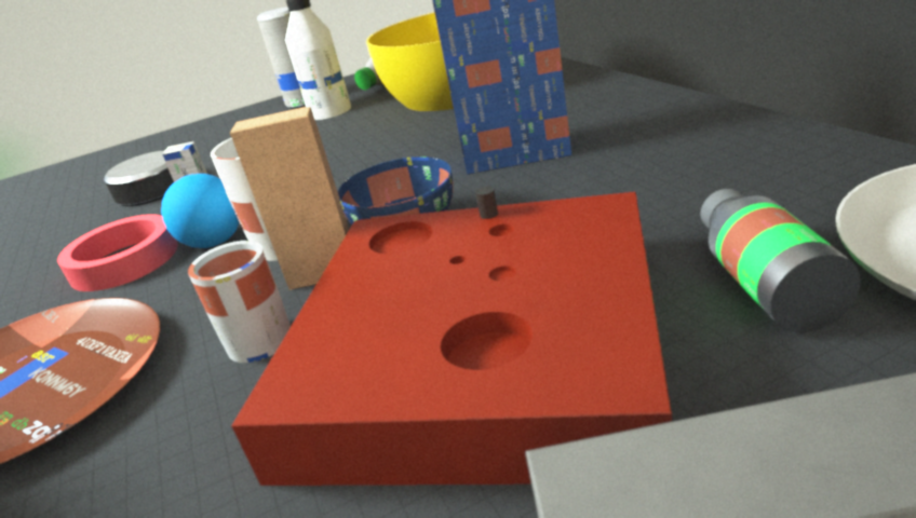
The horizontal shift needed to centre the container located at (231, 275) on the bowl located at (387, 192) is 16.1 centimeters.
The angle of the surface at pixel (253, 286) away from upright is 0 deg.
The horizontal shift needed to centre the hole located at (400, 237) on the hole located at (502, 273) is 9.7 centimeters.
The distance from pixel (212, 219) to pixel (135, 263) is 7.9 centimeters.
